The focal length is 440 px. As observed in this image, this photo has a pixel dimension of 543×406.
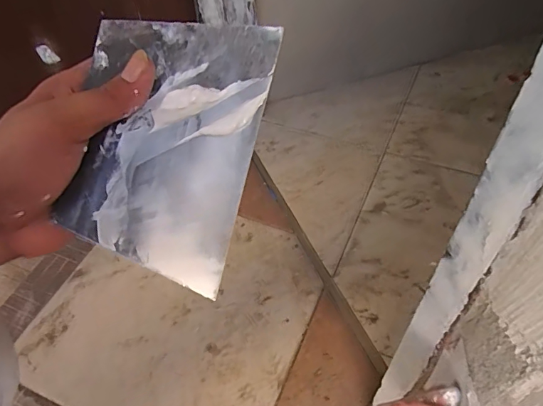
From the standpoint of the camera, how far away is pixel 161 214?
0.778 ft

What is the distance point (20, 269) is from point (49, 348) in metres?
0.162

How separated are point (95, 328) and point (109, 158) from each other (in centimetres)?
50.0

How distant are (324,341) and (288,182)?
0.952 ft

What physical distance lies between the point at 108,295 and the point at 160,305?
0.090 m

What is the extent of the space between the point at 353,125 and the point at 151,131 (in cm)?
70.0

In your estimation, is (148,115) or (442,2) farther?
(442,2)

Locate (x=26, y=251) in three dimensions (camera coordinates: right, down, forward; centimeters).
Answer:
(-13.6, 2.7, 23.7)

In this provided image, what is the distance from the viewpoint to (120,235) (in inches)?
9.26

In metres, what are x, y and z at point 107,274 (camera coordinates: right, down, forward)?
(-0.273, 0.120, 0.713)

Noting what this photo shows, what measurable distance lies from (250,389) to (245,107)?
0.470 metres

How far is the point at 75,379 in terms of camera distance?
0.608 m

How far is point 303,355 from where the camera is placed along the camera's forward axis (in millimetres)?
621

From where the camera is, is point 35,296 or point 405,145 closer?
point 35,296

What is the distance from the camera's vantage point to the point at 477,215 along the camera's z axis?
246mm

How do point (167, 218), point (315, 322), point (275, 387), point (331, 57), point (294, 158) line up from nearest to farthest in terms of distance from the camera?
point (167, 218), point (275, 387), point (315, 322), point (294, 158), point (331, 57)

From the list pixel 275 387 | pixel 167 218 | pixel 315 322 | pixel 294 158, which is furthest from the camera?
pixel 294 158

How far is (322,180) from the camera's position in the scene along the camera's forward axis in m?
0.796

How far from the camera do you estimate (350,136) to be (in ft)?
2.865

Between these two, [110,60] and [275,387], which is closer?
[110,60]

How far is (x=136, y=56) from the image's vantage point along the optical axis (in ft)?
0.757

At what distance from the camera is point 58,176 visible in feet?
0.706

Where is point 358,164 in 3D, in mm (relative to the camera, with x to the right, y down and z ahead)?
(161, -71, 821)
